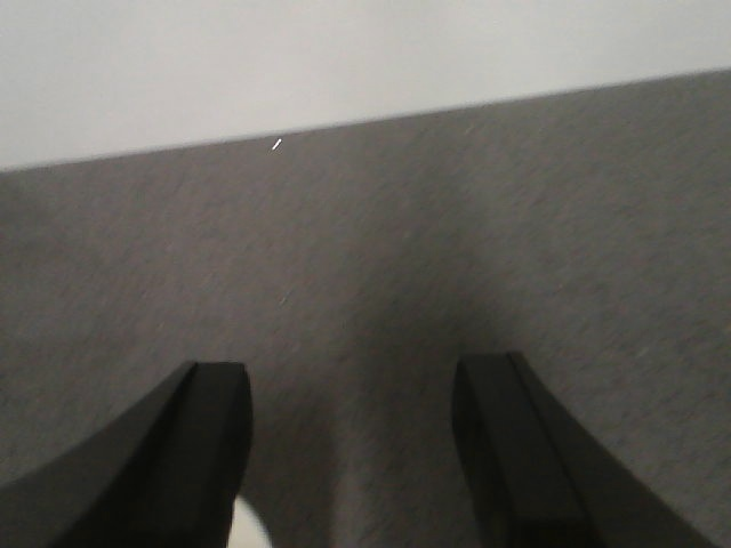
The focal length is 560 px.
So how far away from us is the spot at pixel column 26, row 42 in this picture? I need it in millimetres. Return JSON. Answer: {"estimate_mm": 491}
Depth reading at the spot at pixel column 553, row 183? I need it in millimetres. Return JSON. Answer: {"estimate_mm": 455}
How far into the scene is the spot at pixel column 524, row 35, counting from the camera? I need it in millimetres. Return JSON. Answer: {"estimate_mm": 485}
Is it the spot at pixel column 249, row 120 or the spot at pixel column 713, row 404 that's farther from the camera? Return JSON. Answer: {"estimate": "spot at pixel column 249, row 120"}
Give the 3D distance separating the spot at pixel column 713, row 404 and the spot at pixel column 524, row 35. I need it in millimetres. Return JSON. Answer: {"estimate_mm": 320}
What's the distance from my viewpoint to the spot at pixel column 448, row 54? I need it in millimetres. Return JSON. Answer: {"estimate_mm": 498}
